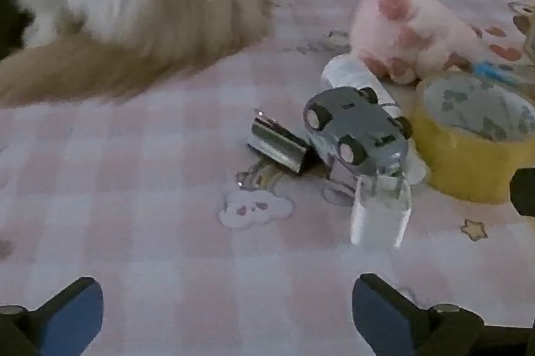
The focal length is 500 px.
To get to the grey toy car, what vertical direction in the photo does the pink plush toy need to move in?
down

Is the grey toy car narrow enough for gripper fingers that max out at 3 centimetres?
No

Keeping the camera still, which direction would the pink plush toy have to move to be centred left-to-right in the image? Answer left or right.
left

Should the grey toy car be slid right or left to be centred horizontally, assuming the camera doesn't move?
left

